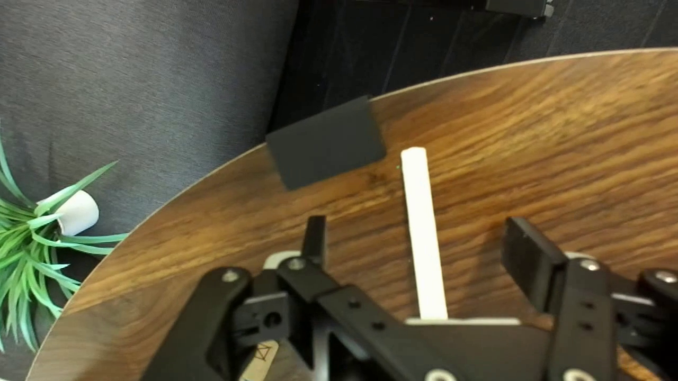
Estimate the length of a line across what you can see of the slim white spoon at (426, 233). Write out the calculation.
Real size ≈ 1.2 cm
Edge pixels: (409, 235), (436, 232)
Size in pixels = √((436 − 409)² + (235 − 232)²) = 27 px
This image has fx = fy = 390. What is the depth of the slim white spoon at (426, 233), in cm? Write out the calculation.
Distance = focal length × real size ÷ size in pixels = 390 × 1.2 ÷ 27 = 17.3 cm
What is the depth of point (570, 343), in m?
0.078
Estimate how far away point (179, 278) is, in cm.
20.5
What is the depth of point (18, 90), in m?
0.867
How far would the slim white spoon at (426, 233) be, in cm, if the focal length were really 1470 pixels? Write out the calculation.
Distance = focal length × real size ÷ size in pixels = 1470 × 1.2 ÷ 27 = 65.3 cm
